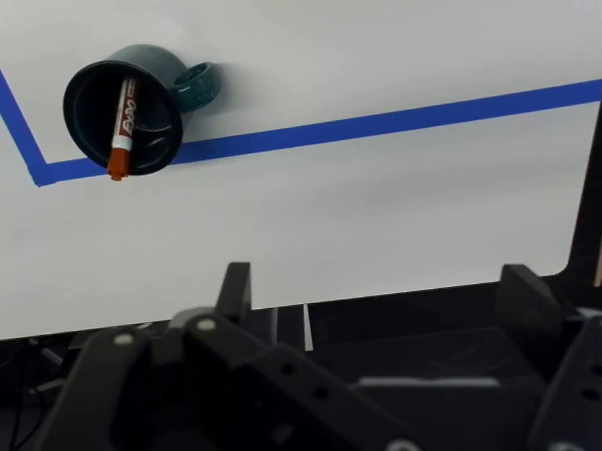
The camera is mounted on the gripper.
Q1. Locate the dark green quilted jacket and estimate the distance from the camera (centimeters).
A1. Not in view.

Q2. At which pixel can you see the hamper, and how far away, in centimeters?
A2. Not visible.

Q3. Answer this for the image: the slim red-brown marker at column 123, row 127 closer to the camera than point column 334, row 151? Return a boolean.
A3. True

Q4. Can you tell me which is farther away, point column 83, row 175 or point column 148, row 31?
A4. Point column 83, row 175.

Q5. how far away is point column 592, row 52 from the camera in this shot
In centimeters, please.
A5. Around 47.0 cm.

